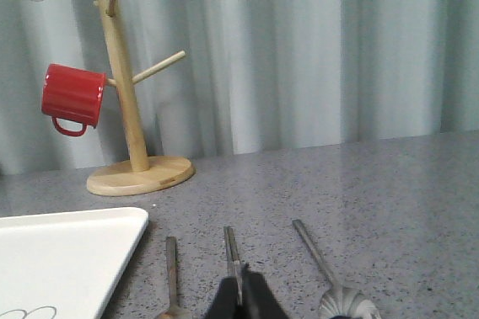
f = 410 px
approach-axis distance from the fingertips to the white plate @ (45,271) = 21.5 cm.
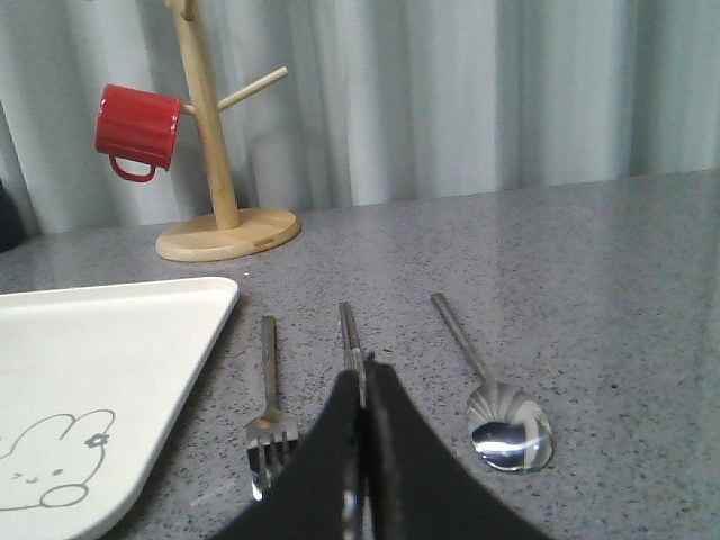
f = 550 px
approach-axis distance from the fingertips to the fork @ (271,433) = 11.1 cm.
